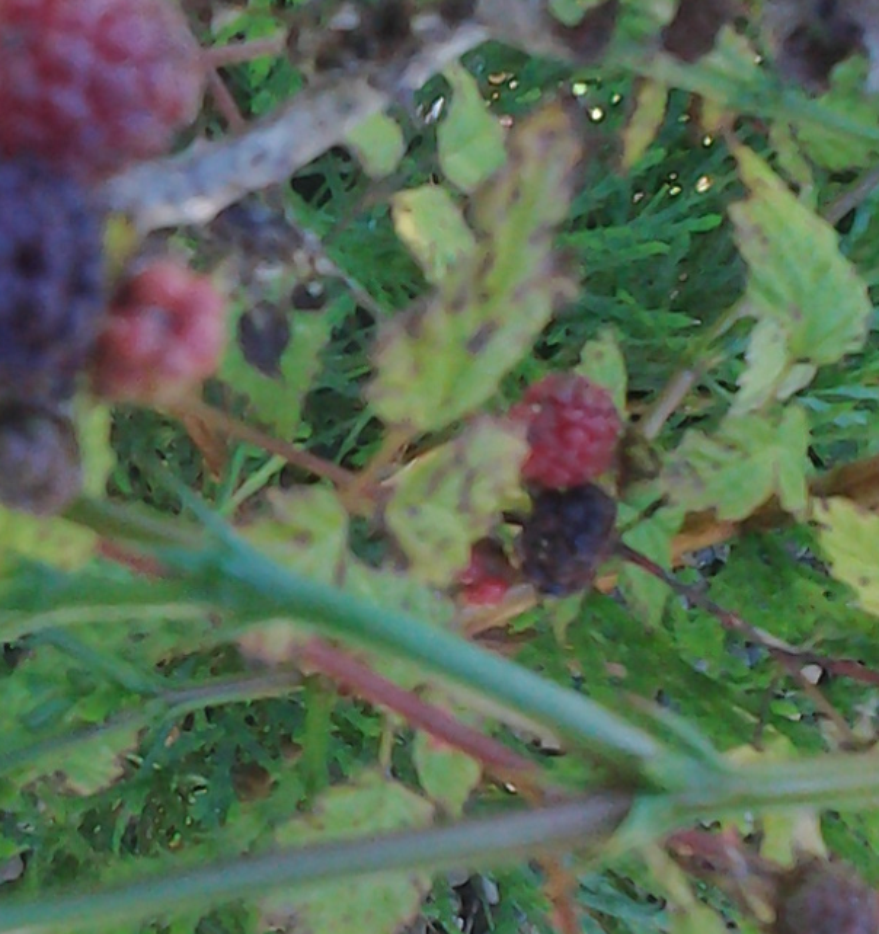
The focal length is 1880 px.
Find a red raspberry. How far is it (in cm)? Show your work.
Position in the image: (159, 335)
Opposite edges: (112, 397), (205, 277)
Size in the image = √((205 − 112)² + (397 − 277)²) = 152 px
Real size ≈ 1.3 cm
Depth = focal length × real size ÷ size in the image = 1880 × 1.3 ÷ 152 = 16.1 cm
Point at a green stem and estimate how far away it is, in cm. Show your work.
Position in the image: (409, 642)
Opposite edges: (173, 555), (662, 751)
Size in the image = √((662 − 173)² + (751 − 555)²) = 527 px
Real size ≈ 4.8 cm
Depth = focal length × real size ÷ size in the image = 1880 × 4.8 ÷ 527 = 17.1 cm
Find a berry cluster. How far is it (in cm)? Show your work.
Position in the image: (558, 492)
Opposite edges: (534, 585), (587, 381)
Size in the image = √((587 − 534)² + (585 − 381)²) = 211 px
Real size ≈ 2.8 cm
Depth = focal length × real size ÷ size in the image = 1880 × 2.8 ÷ 211 = 24.9 cm
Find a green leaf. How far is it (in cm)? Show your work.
Position in the image: (485, 288)
Opposite edges: (412, 428), (572, 125)
Size in the image = √((572 − 412)² + (428 − 125)²) = 343 px
Real size ≈ 3.5 cm
Depth = focal length × real size ÷ size in the image = 1880 × 3.5 ÷ 343 = 19.2 cm
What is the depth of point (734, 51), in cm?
26.8
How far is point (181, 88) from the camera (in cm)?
16.4
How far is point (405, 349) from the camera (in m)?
0.19
